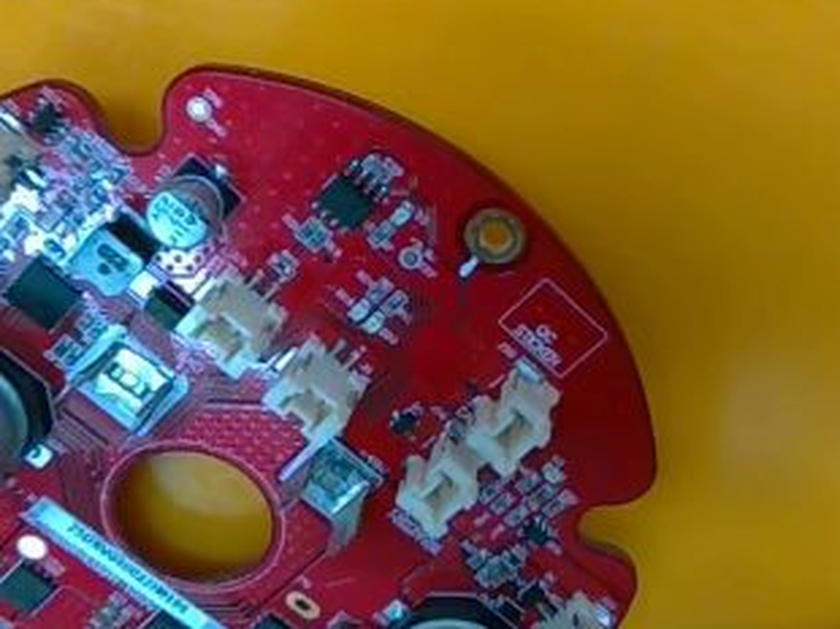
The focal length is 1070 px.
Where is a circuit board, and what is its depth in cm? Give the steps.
Pixel: (402, 367)
Edges: (33, 427), (648, 427)
Span in the image = 648 - 33 = 615 px
Actual span: about 6.8 cm
Distance from the camera = focal length * actual span / span in the image = 1070 * 6.8 / 615 = 11.8 cm
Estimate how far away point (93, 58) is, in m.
0.113
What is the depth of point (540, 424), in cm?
11.7
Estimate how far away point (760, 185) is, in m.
0.123
